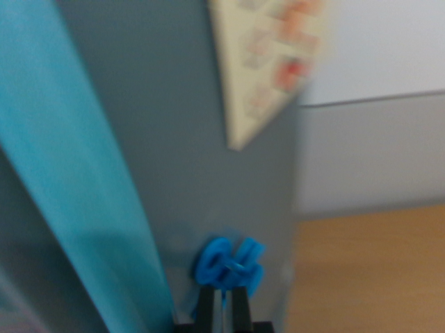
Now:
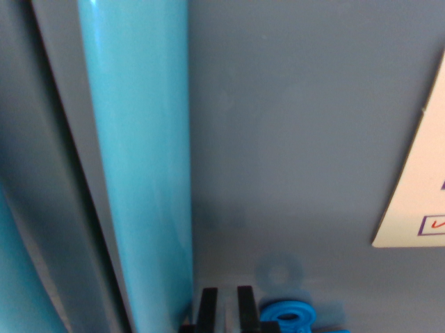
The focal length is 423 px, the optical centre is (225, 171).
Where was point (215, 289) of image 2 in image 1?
on the gripper
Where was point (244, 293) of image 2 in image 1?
on the gripper
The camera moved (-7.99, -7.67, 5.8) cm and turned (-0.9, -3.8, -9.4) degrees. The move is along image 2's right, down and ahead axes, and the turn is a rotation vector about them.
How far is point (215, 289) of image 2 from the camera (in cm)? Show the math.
In image 1: it moves with the camera, so can't triangulate
Depth ≈ 14.7 cm
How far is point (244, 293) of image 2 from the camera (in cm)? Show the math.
In image 1: it moves with the camera, so can't triangulate
Depth ≈ 14.0 cm
